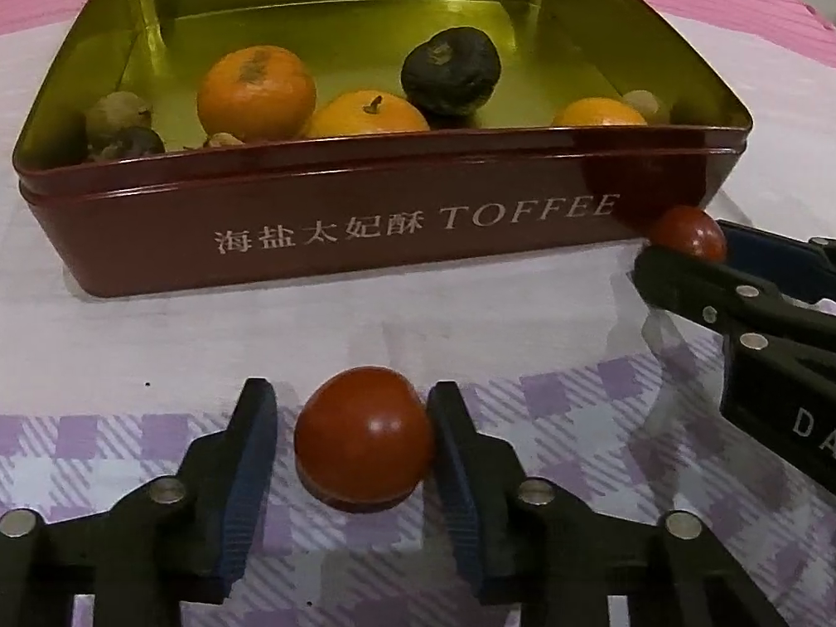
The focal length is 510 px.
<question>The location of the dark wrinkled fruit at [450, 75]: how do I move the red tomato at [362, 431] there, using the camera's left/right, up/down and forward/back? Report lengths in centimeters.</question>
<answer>3.4 cm right, 10.1 cm up, 7.8 cm forward</answer>
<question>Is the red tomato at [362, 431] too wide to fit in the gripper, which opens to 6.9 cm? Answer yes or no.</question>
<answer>no</answer>
